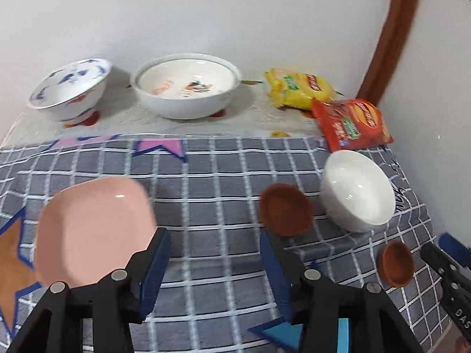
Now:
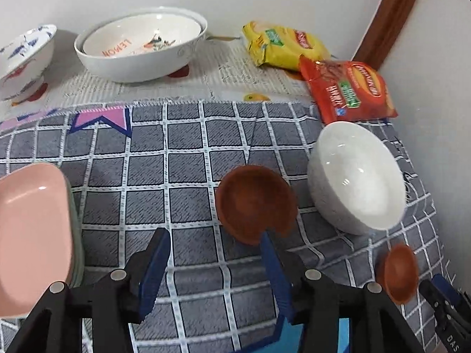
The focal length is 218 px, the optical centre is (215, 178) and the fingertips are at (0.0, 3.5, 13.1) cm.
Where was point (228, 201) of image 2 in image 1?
[265, 208]
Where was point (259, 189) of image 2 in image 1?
[285, 202]
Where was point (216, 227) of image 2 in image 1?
[255, 228]
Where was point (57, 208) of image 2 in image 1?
[131, 213]
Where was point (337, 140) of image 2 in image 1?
[341, 165]
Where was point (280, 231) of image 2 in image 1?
[301, 230]
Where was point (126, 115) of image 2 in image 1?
[181, 145]
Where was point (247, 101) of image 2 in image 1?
[273, 137]
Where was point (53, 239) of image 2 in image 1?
[126, 236]
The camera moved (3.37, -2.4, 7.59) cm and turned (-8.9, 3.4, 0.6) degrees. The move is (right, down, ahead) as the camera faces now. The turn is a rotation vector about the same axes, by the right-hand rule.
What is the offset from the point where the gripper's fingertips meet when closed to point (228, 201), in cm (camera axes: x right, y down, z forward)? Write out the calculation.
Same point in image 1: (265, 208)
Lens distortion: small
Without the rotation = (265, 208) rotated by (8.9, -3.4, -0.6) degrees = (251, 173)
Parallax in y = 173 - 201 = -28 px
Pixels from centre = 173 - 178 = -5 px
Depth = (focal length · move down - pixels from centre · move ahead) / parallax = (218 · (-2.4) - (-5) · 7.59) / (-28) = (-523.2 - (-37.95)) / (-28) = -485.25 / (-28) = 17.3 cm
Right of the camera = (x - centre x) · depth / focal length = (228 - 215) · 17.3 / 218 = 1.0 cm
Down from the camera = (y - centre y) · depth / focal length = (201 - 178) · 17.3 / 218 = 1.8 cm
From the fingertips = (right, down, depth) - fingertips = (1.0, 1.8, 17.3) - (0.0, 3.5, 13.1) = (1.0, -1.7, 4.2) cm
Between the fingers? no
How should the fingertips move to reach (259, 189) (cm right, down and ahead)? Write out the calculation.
Same point in image 1: (285, 202)
Lens distortion: too large to triangulate
Depth ≈ 19.2 cm
Right of the camera = (x - centre x) · depth / focal length = (259 - 215) · 19.2 / 218 = 3.9 cm
Down from the camera = (y - centre y) · depth / focal length = (189 - 178) · 19.2 / 218 = 1.0 cm
From the fingertips = (right, down, depth) - fingertips = (3.9, 1.0, 19.2) - (0.0, 3.5, 13.1) = (3.9, -2.5, 6.1) cm
Between the fingers? no
